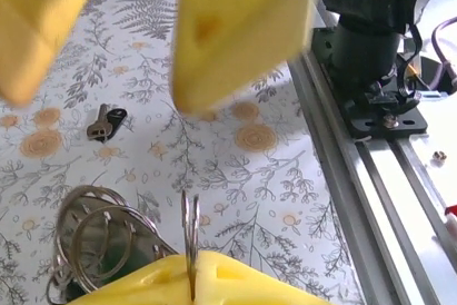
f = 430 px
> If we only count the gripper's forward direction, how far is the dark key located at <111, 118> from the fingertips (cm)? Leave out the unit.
31.8
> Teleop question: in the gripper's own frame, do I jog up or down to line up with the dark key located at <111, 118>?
down
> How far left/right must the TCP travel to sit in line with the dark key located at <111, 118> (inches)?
left by 3.0
